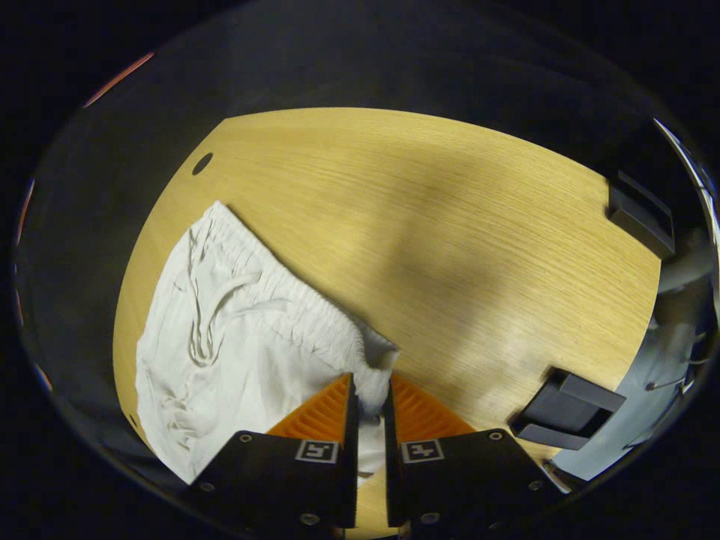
I need to know if the table located at (456, 248) is closer than 30 cm to the camera. Return a boolean. -> true
I want the one farther from the camera, point (342, 118) or point (245, 319). -> point (342, 118)
between point (514, 214) and point (201, 388) which is further from camera -> That would be point (201, 388).
nearer the camera? point (458, 196) or point (431, 117) -> Going with point (458, 196).
Say how far the table located at (456, 248) is from point (458, 196). -> About 4.6 cm apart.
At what distance from the camera does point (259, 253) appear? -> Maybe 19.2 cm.
